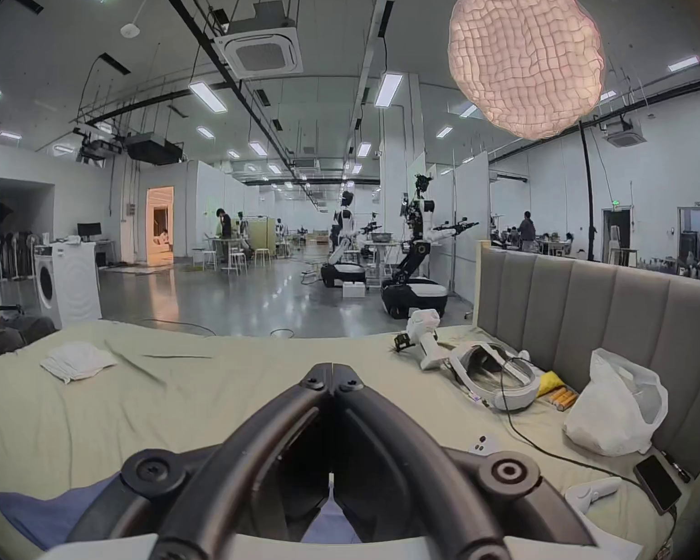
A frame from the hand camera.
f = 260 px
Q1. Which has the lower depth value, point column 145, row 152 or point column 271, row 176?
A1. Point column 145, row 152.

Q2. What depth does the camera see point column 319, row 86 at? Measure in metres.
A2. 5.29 meters.

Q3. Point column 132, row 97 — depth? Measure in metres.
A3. 3.69 meters.

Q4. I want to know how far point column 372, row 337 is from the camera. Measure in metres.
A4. 1.04 meters.

